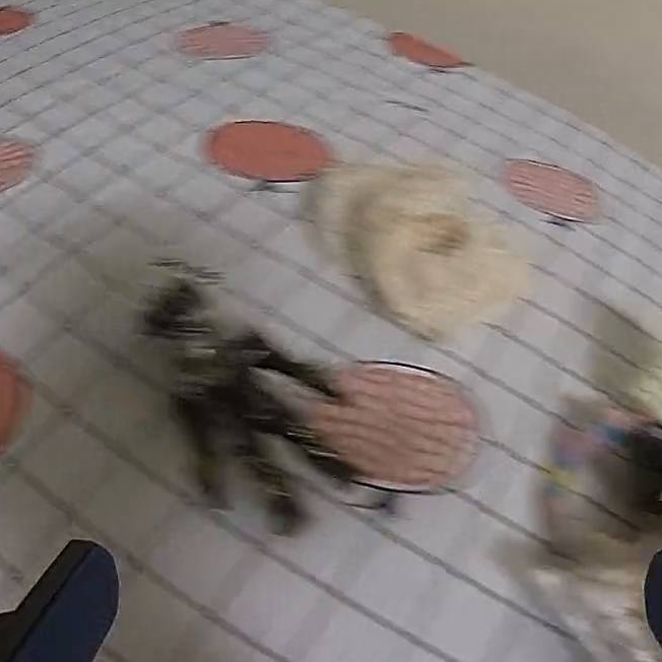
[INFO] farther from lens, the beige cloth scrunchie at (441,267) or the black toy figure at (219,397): beige cloth scrunchie
